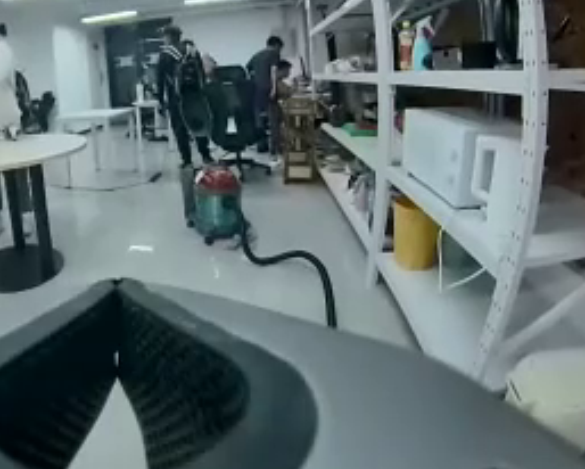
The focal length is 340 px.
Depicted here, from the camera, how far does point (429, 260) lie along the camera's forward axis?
67.67 inches

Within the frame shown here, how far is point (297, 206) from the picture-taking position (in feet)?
9.62

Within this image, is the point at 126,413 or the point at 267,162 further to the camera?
the point at 267,162

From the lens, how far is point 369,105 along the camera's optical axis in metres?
2.93

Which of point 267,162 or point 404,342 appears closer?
point 404,342

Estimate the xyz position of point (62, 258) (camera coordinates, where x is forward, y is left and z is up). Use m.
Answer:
(1.817, 1.319, -0.226)

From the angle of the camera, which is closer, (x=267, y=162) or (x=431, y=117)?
(x=431, y=117)

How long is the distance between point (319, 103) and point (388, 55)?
2000 millimetres

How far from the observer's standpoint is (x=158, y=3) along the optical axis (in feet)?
13.54

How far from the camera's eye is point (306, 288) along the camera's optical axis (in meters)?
1.90

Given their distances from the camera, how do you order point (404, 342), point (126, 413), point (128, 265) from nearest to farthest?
point (126, 413) → point (404, 342) → point (128, 265)

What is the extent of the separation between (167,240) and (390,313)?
53.13 inches

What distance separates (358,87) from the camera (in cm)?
400.5

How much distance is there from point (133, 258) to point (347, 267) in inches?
47.70

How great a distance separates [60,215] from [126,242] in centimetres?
80.0

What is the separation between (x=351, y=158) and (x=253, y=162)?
1.11m

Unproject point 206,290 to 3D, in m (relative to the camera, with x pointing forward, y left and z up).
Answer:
(1.798, 0.415, -0.292)

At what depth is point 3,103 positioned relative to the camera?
59.07 inches

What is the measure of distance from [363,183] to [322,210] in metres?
0.66

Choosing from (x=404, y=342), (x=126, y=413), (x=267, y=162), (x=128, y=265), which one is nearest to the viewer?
(x=126, y=413)

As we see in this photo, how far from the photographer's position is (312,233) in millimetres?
2482

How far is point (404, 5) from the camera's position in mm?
1463

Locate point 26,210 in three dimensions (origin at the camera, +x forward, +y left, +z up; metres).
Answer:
(1.916, 1.762, 0.053)
